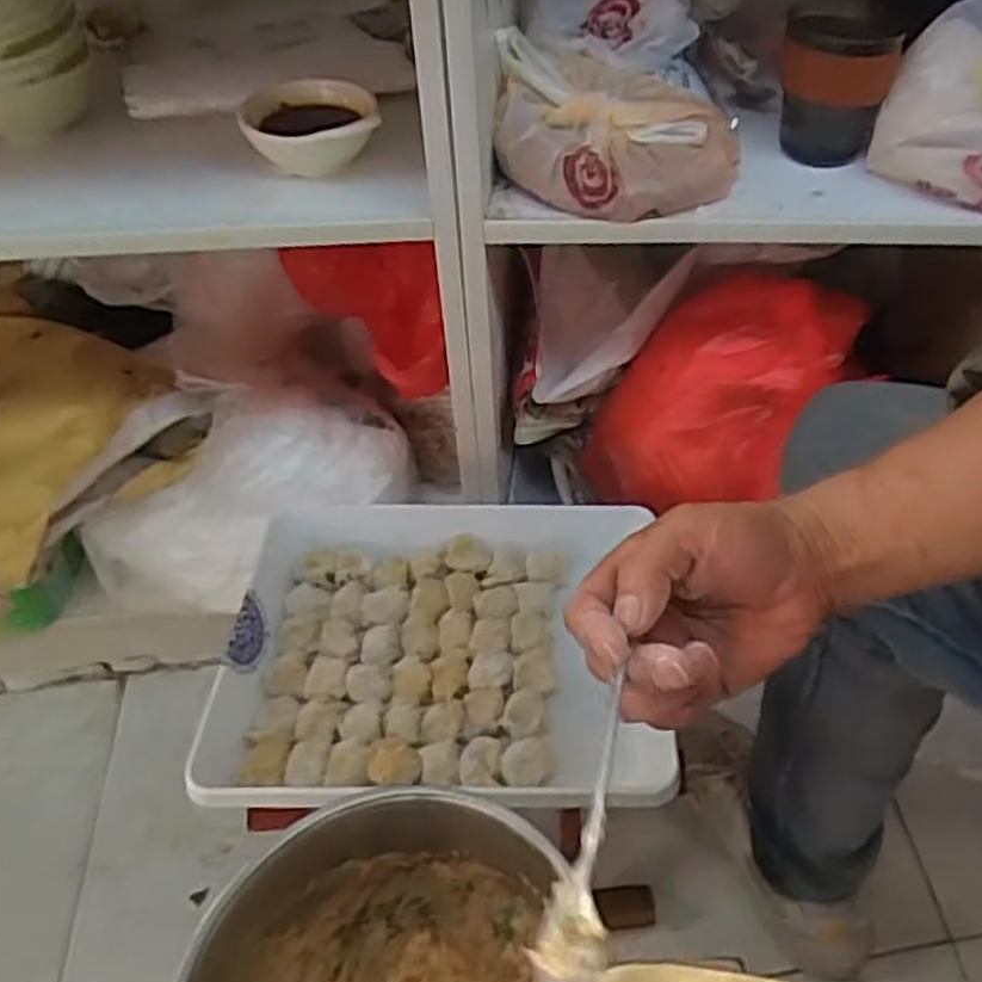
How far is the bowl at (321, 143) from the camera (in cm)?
70.1
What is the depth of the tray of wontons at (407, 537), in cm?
67.6
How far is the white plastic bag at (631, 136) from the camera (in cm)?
70.0
